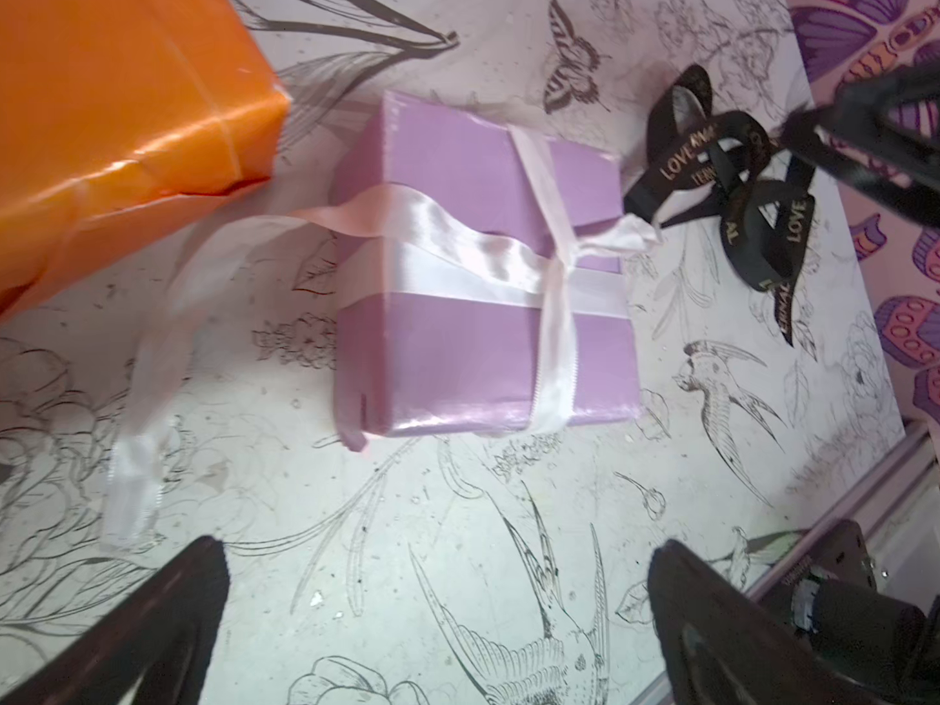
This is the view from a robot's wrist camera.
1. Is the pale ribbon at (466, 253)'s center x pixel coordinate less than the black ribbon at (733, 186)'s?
yes
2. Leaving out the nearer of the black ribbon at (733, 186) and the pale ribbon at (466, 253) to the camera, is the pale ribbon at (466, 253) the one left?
no
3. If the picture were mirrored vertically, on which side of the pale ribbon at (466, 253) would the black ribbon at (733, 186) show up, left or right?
right
